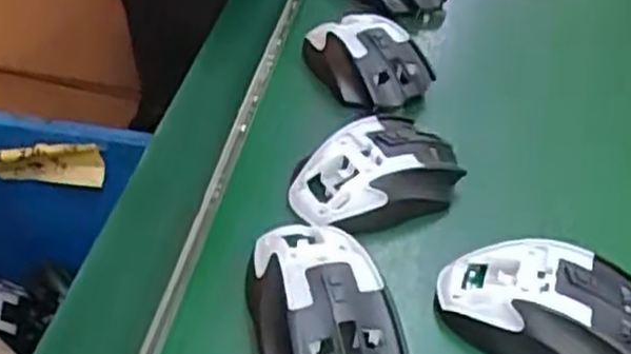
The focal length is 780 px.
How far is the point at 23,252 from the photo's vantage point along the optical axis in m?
0.892

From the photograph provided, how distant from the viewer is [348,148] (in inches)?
19.48

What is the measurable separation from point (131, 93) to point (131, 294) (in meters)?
0.569

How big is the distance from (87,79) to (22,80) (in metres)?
0.115

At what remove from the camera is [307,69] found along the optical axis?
61.4cm

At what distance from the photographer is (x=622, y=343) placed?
1.340 ft

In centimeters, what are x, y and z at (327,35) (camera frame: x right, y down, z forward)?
(0.9, -10.8, 59.8)

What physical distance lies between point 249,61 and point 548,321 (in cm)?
37.7

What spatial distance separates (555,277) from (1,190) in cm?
63.9

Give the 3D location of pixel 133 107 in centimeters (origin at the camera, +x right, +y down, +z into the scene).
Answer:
(-24.8, -9.4, 105.8)

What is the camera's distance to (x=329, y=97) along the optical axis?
583 mm

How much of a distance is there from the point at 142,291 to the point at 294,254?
0.139 metres

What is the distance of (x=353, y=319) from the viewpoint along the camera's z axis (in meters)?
0.402

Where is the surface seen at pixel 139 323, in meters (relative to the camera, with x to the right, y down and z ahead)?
(-0.116, 0.096, 0.515)

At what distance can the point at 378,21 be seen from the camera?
602 mm

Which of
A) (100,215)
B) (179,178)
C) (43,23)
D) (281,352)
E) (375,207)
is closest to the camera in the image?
(281,352)

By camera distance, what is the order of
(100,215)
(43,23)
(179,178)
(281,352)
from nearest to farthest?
(281,352) < (179,178) < (100,215) < (43,23)

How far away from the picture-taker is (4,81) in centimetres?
110.0

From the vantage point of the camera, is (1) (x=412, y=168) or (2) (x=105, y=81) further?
(2) (x=105, y=81)

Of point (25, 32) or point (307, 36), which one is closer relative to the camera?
point (307, 36)

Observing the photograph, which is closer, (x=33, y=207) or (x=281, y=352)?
(x=281, y=352)

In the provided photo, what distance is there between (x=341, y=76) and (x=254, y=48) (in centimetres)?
14.5

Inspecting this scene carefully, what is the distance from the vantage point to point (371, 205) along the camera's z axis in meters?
0.479
